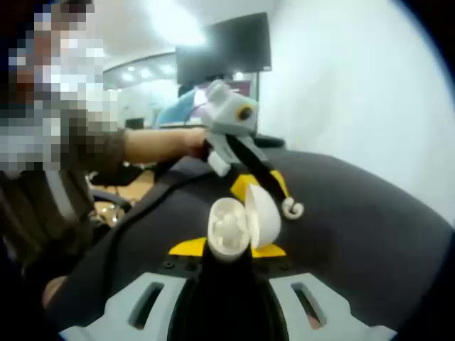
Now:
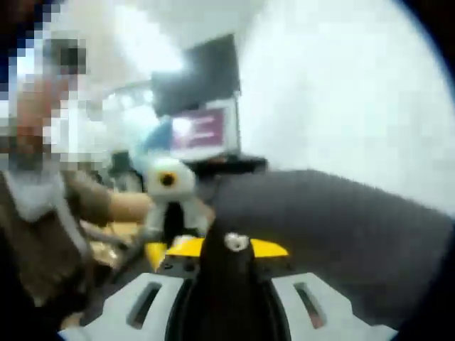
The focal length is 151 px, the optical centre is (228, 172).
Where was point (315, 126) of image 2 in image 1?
[338, 114]
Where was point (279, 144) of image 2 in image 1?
[300, 129]
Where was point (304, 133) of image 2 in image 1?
[327, 120]
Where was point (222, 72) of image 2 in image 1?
[251, 48]
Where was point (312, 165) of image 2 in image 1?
[331, 154]
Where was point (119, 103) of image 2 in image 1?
[139, 75]
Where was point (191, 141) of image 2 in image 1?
hidden
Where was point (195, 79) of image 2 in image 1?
[222, 53]
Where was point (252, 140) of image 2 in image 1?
[271, 123]
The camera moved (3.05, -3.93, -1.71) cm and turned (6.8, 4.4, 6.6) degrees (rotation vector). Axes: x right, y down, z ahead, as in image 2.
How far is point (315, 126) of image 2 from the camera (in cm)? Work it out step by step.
Match in image 1: (338, 114)
Lens distortion: too large to triangulate
Depth ≈ 67.0 cm
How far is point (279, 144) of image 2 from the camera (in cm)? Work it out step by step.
Match in image 1: (300, 129)
Lens distortion: too large to triangulate
Depth ≈ 110.5 cm
